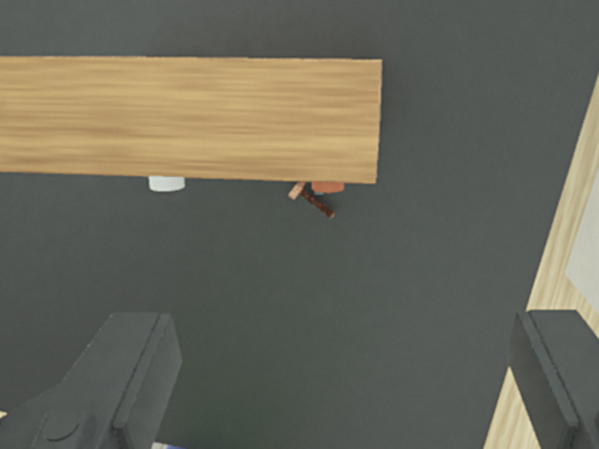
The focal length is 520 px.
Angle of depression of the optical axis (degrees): 70
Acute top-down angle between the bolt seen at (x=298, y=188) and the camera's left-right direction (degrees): 35
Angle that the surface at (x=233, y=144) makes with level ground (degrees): 0
